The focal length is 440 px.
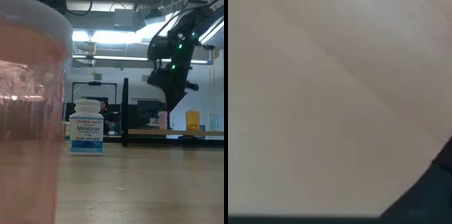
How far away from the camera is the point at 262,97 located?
0.17 metres

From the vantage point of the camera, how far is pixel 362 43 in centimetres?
16.1

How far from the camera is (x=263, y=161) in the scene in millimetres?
172

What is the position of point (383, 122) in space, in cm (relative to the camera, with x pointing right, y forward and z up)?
(1.6, 16.3, -0.4)

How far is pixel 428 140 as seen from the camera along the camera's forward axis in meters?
0.16

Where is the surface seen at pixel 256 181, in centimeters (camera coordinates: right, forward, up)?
(-2.9, 17.3, -2.5)

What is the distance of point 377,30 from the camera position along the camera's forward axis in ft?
0.52

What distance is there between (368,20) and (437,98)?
0.126ft

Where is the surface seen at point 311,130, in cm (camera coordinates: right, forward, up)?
(-0.9, 16.8, -0.6)

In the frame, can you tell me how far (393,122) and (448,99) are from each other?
2.2 cm

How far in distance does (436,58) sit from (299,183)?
6.8cm

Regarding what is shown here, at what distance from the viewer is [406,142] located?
0.533 feet

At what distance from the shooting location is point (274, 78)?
0.17 m

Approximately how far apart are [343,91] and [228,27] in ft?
0.16

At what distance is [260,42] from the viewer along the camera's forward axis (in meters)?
0.17

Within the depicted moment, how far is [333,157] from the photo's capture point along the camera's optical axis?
168 mm

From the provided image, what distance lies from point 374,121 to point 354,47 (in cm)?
2.8

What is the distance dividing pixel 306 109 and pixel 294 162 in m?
0.02
